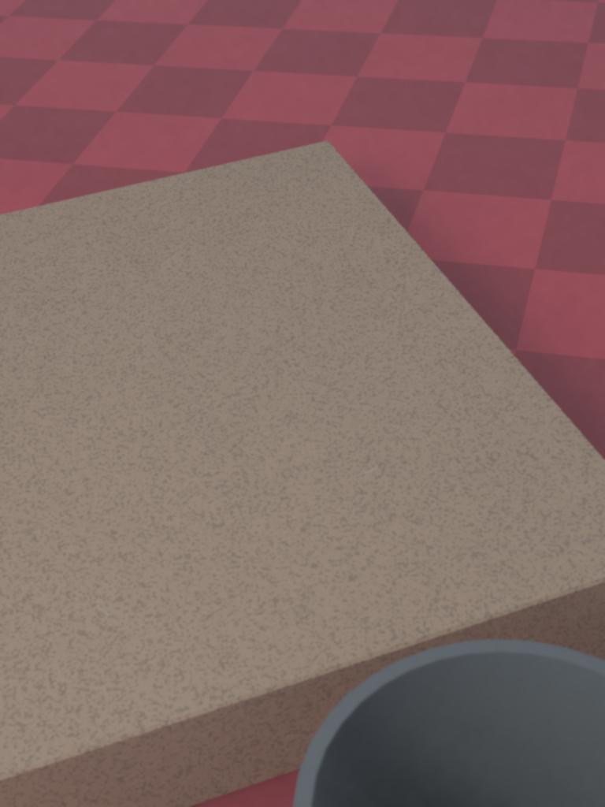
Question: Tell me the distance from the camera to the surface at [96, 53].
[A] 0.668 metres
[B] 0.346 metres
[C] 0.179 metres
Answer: [A] 0.668 metres

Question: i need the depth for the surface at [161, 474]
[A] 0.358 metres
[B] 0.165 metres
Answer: [A] 0.358 metres

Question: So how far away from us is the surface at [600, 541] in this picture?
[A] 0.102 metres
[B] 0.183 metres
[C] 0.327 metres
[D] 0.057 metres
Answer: [C] 0.327 metres

